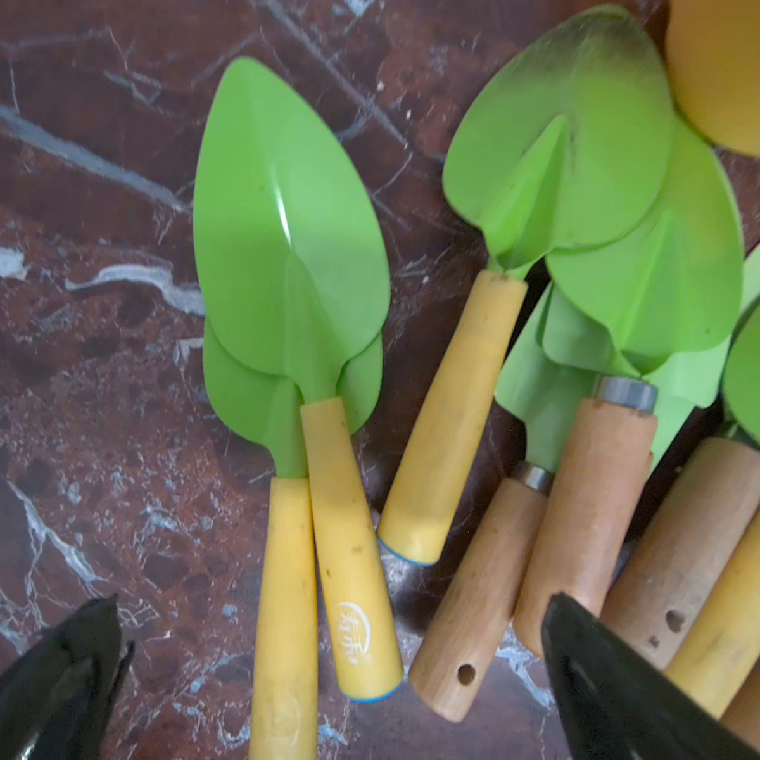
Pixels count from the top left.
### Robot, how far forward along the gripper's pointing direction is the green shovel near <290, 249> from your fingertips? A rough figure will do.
It's 10 centimeters.

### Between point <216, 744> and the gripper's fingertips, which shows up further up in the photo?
In the photo, the gripper's fingertips appear further up.

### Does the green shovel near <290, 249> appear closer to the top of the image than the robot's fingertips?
Yes.

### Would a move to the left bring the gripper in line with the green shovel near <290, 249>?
yes

